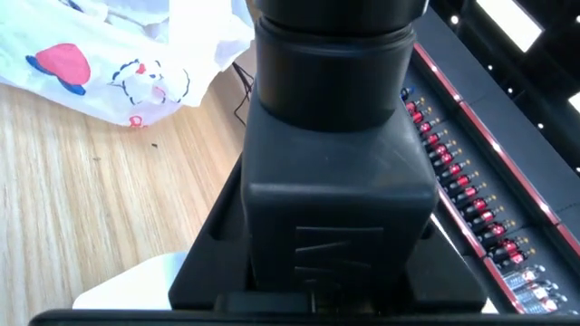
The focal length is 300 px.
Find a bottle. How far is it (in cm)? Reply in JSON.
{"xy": [520, 277], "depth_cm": 147.6}
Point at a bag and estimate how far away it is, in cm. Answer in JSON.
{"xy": [121, 58], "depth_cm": 21.1}
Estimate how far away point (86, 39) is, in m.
0.20
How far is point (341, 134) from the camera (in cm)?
6.4
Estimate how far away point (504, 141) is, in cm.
166.9
